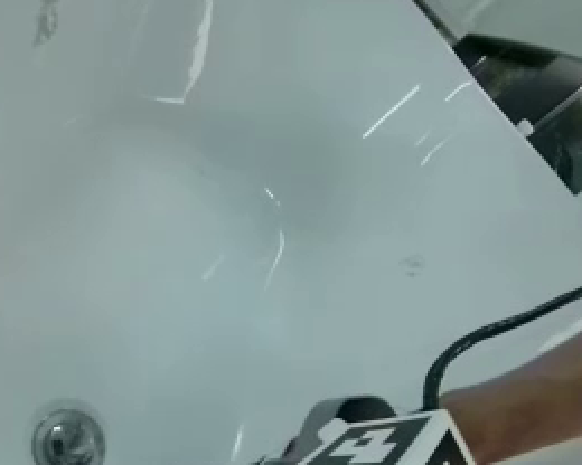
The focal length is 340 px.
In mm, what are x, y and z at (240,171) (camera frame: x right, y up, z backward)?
(-94, 122, -671)

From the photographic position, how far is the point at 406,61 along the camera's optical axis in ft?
2.489

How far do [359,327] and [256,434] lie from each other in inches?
7.37

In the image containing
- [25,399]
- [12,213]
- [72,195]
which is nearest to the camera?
[25,399]

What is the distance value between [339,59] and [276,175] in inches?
12.25

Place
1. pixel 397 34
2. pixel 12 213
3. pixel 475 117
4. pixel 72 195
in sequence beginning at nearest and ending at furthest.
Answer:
1. pixel 12 213
2. pixel 72 195
3. pixel 475 117
4. pixel 397 34

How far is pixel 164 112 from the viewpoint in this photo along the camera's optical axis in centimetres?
61.4

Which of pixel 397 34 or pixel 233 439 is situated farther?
pixel 397 34

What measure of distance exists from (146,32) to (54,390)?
58.2 centimetres

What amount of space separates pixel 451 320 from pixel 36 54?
53.4 cm

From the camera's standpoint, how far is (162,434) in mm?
282

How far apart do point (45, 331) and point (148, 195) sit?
10.49 inches

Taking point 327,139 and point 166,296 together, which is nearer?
point 166,296

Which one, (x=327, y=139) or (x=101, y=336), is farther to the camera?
(x=327, y=139)

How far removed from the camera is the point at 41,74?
29.7 centimetres

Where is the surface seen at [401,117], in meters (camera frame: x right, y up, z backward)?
(0.217, 0.224, -0.686)

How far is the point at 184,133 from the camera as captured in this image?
631 mm

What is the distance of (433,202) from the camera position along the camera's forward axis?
1.728 feet

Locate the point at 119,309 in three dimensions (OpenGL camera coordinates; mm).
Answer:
(-187, -82, -333)

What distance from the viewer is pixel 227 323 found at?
42.0cm

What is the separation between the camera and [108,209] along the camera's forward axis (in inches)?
16.00

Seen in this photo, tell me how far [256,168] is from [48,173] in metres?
0.409

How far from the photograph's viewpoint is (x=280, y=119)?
730 mm
